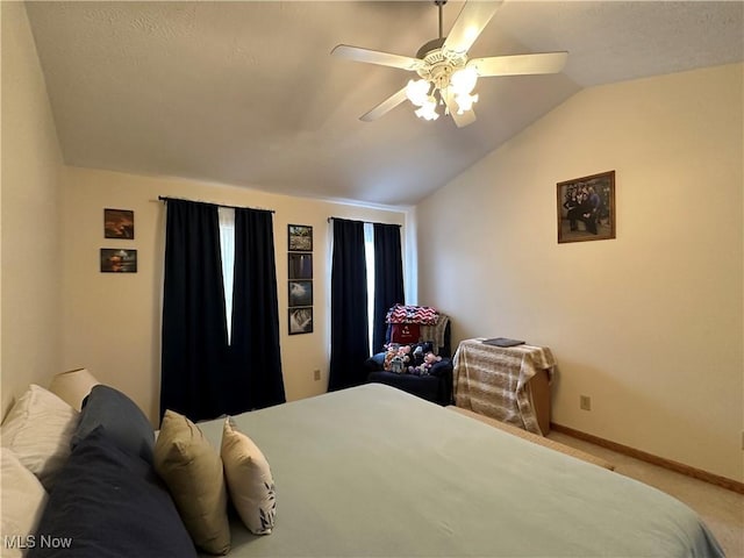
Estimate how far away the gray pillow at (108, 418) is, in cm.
125.2
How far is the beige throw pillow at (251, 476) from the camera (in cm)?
110.9
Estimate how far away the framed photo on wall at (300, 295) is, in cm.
392.3
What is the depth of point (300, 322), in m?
3.920
